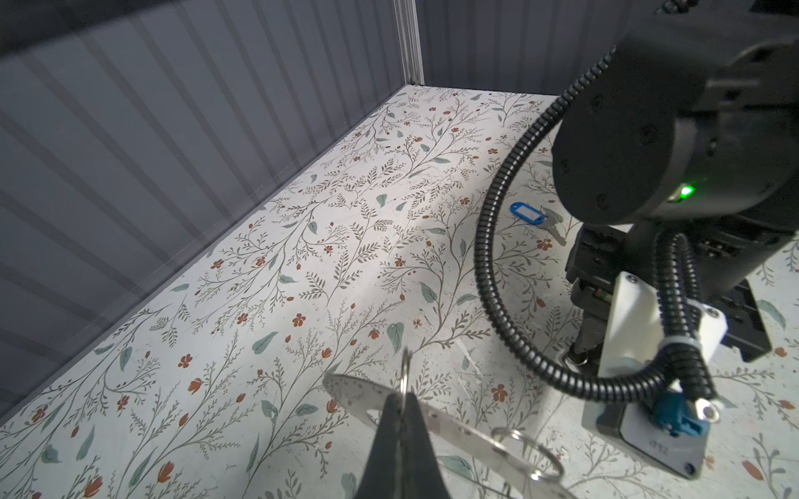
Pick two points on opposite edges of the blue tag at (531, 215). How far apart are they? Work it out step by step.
Actual size ≈ 4.6 cm
Endpoints: (511, 205), (543, 222)
Size in the image = √((543 − 511)² + (222 − 205)²) = 36 px
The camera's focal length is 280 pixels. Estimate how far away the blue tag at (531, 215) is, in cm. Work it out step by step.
Distance from the camera = focal length × actual size ÷ size in the image = 280 × 4.6 ÷ 36 = 35.8 cm
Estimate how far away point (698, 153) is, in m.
0.090
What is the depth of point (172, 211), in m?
0.443
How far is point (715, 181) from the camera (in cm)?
9.5
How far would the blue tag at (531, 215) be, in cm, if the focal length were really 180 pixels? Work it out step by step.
Distance from the camera = focal length × actual size ÷ size in the image = 180 × 4.6 ÷ 36 = 23.0 cm
